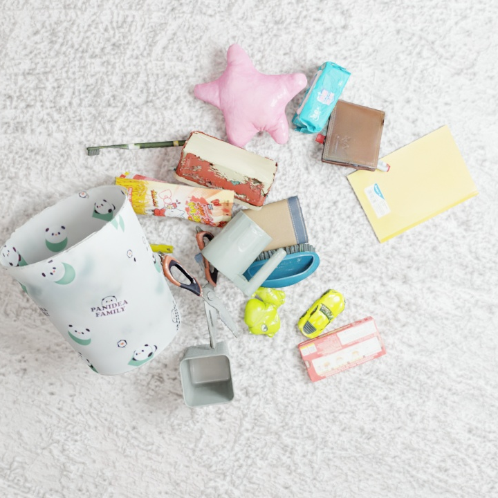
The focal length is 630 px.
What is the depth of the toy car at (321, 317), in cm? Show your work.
Edge pixels: (341, 293), (301, 333)
True span across the line of sight ≈ 10.6 cm
Span in pixels = √((341 - 301)² + (333 - 293)²) = 57 px
Distance from the camera = focal length · true span / span in pixels = 630 · 10.6 / 57 = 117.2 cm
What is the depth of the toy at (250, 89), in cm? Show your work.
Edge pixels: (192, 91), (289, 134)
True span across the line of sight ≈ 18.7 cm
Span in pixels = √((289 - 192)² + (134 - 91)²) = 106 px
Distance from the camera = focal length · true span / span in pixels = 630 · 18.7 / 106 = 111.1 cm
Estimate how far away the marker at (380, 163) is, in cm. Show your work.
Edge pixels: (316, 136), (389, 169)
True span across the line of sight ≈ 14.6 cm
Span in pixels = √((389 - 316)² + (169 - 136)²) = 80 px
Distance from the camera = focal length · true span / span in pixels = 630 · 14.6 / 80 = 115.0 cm
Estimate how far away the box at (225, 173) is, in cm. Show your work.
Edge pixels: (181, 152), (271, 187)
True span across the line of sight ≈ 17.0 cm
Span in pixels = √((271 - 181)² + (187 - 152)²) = 97 px
Distance from the camera = focal length · true span / span in pixels = 630 · 17.0 / 97 = 110.4 cm
